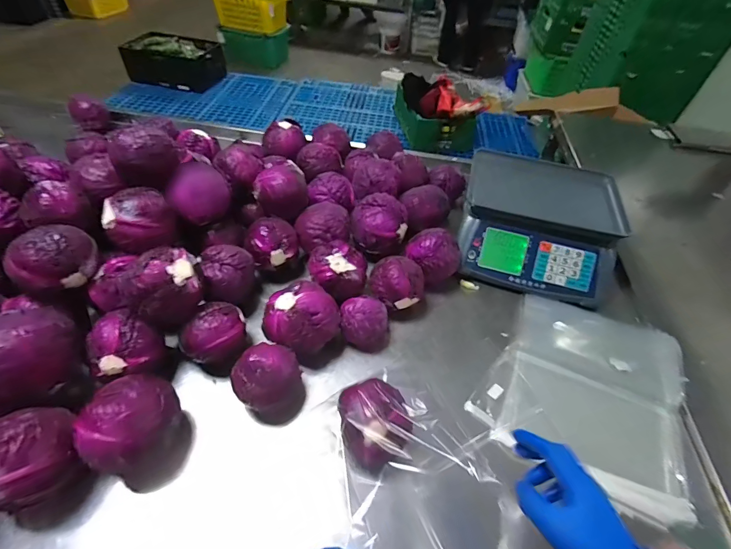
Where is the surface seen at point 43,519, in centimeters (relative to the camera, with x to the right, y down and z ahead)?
(-41.2, 31.4, 47.2)

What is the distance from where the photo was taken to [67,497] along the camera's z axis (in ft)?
1.594

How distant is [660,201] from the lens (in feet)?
4.766

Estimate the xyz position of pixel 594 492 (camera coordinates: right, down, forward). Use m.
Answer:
(0.208, 0.198, 0.334)

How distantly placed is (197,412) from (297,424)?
0.165m

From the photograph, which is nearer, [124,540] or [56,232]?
[124,540]

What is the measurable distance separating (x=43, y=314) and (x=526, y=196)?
1.028 meters

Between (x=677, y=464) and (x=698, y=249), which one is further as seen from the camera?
(x=698, y=249)

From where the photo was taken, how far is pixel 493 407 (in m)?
0.616

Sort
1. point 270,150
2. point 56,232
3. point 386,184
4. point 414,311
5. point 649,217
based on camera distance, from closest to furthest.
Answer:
point 56,232 → point 414,311 → point 386,184 → point 270,150 → point 649,217

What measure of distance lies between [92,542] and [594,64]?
8.615ft

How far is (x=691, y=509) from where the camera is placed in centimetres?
53.6

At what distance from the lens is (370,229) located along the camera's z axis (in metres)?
0.774

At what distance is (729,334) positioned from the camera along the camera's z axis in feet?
4.559

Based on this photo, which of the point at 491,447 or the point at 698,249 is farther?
the point at 698,249

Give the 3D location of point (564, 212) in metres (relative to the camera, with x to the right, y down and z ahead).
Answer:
(0.496, -0.154, 0.918)

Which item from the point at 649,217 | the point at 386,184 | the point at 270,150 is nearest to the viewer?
the point at 386,184

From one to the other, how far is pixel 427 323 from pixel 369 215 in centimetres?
25.4

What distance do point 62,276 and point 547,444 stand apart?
2.290ft

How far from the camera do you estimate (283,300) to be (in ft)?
1.990

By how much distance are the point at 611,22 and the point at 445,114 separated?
0.906 meters

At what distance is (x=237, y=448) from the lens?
0.608 m

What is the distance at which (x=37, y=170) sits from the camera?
785 mm
